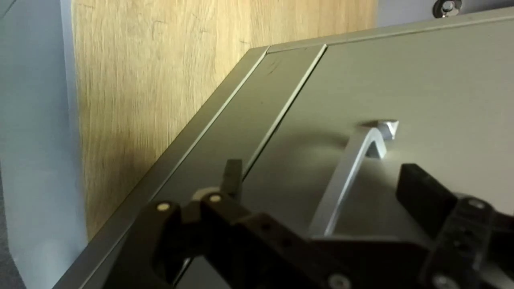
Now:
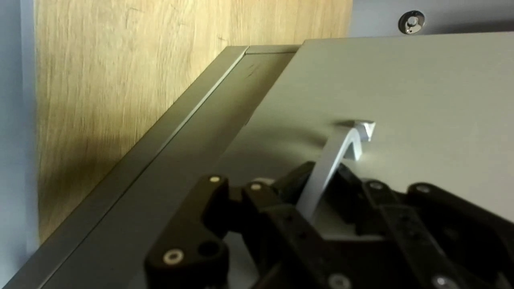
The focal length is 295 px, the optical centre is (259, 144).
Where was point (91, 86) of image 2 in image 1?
[125, 95]
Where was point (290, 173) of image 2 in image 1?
moved
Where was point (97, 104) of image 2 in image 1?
[131, 112]
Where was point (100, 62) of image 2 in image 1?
[131, 72]
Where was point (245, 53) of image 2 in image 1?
[267, 53]
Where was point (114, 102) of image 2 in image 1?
[146, 109]
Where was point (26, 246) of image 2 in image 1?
[78, 243]
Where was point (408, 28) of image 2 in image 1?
[444, 13]
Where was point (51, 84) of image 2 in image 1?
[90, 95]
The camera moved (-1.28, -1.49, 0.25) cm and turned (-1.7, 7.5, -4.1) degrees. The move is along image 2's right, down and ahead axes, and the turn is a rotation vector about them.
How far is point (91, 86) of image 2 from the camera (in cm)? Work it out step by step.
In image 1: (125, 95)
Lens distortion: small
Without the rotation = (125, 95) rotated by (1.7, -7.5, 4.1) degrees = (79, 70)
Shift in y = 70 − 86 = -16 px
Pixels from centre = 70 − 144 = -74 px
Depth = (focal length × move down − pixels from centre × move ahead) / shift = (295 × (-1.49) − (-74) × 0.25) / (-16) = (-439.55 − (-18.5)) / (-16) = -421.05 / (-16) = 26.3 cm
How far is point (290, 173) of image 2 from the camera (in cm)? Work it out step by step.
In image 1: it moved, so can't triangulate
Depth ≈ 14.4 cm
